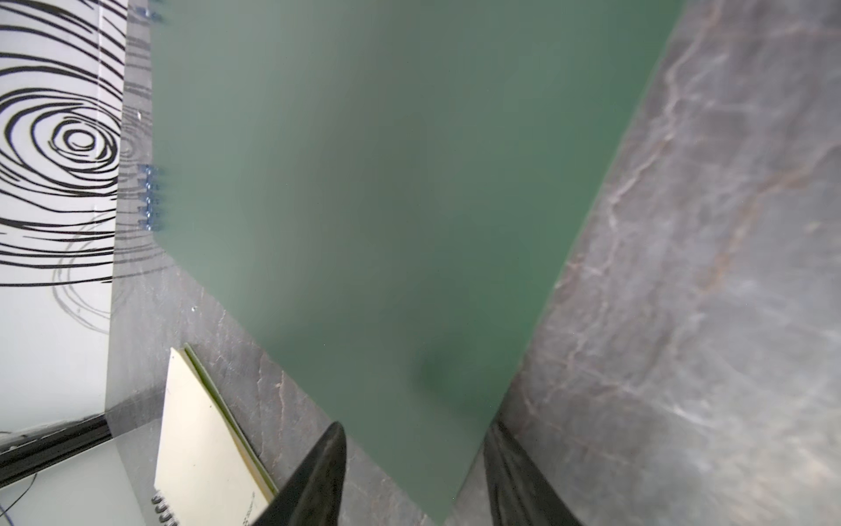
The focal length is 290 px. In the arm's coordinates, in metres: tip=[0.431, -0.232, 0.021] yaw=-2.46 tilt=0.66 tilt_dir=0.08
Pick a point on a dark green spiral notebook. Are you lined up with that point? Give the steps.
Dark green spiral notebook: pixel (387, 182)
Going straight down, the gripper lands at: (439, 410)
Gap right in the image: about -0.021 m
Gap up in the image: about 0.076 m
Image right, in the arm's axes = (cos(yaw), sin(yaw)) = (cos(-2.46), sin(-2.46)) = (-0.777, -0.630)
Image up, in the arm's axes = (-sin(yaw), cos(yaw)) = (0.630, -0.777)
Move = gap right * image right + gap up * image up = -0.021 * (-0.777, -0.630) + 0.076 * (0.630, -0.777) = (0.064, -0.046) m
New position = tip + move = (0.431, -0.232) + (0.064, -0.046) = (0.495, -0.278) m
Distance to move = sqrt(0.064^2 + (-0.046)^2) = 0.079 m
Lined up (within 0.02 m)? 0.079 >= 0.02, so no
